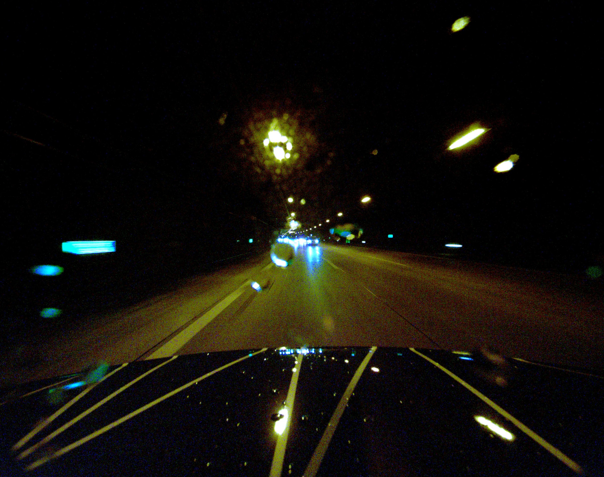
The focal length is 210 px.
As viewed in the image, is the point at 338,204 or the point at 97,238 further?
the point at 338,204

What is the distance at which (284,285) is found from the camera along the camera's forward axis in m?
7.59

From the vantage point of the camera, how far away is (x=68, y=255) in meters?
5.12

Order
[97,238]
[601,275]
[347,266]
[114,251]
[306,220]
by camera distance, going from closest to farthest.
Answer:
[97,238], [114,251], [601,275], [347,266], [306,220]

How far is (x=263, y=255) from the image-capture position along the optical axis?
22143 millimetres

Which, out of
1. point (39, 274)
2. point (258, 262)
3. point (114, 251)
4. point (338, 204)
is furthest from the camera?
point (338, 204)

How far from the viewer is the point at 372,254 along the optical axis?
59.4 ft

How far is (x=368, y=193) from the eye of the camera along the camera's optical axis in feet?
52.4

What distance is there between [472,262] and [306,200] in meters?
12.9

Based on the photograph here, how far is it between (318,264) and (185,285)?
294 inches

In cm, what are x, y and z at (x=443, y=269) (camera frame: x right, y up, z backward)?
(641, -130, -972)

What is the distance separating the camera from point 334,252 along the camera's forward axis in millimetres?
22868

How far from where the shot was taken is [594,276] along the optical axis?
6.81 metres

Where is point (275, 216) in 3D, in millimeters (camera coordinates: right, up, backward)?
(-4455, 3886, -33633)

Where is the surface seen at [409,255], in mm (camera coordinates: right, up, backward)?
(8442, -1128, -16863)

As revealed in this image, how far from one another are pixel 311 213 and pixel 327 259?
15.1 m

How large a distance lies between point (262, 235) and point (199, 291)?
24.3 meters

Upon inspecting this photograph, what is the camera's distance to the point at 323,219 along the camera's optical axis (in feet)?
132

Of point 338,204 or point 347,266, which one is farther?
point 338,204

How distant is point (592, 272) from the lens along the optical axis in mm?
7299

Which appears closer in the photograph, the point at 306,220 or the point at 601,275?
the point at 601,275

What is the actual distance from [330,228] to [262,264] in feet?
168

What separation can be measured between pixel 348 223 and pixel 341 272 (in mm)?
34342
